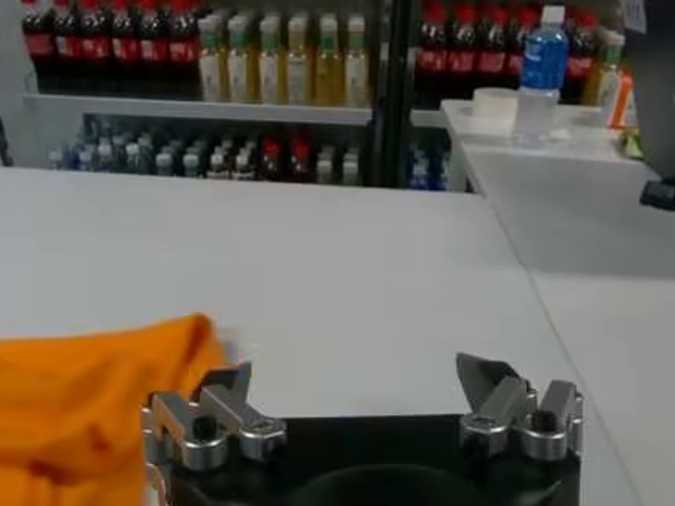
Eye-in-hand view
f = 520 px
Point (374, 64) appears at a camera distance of 121.9 cm.
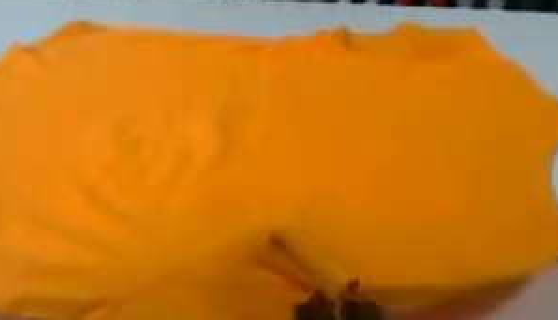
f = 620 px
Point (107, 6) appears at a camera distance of 81.9 cm.
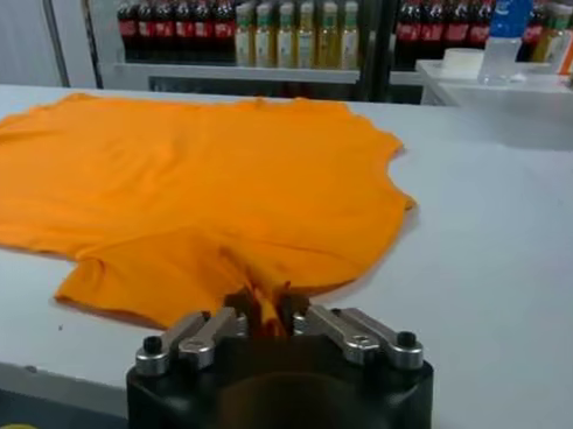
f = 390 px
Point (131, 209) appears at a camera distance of 31.8 cm.
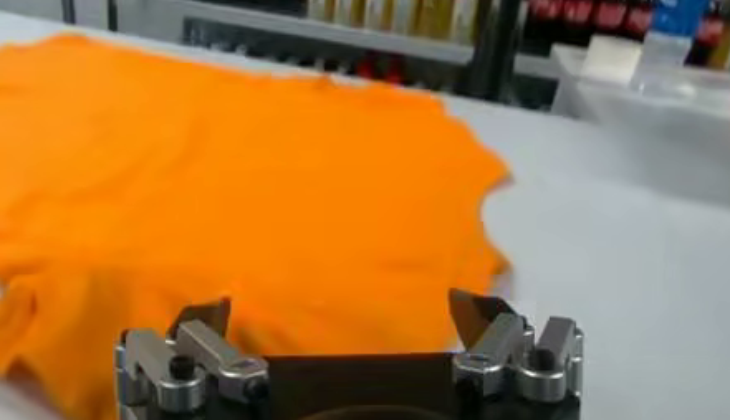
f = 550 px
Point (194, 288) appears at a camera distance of 27.5 cm.
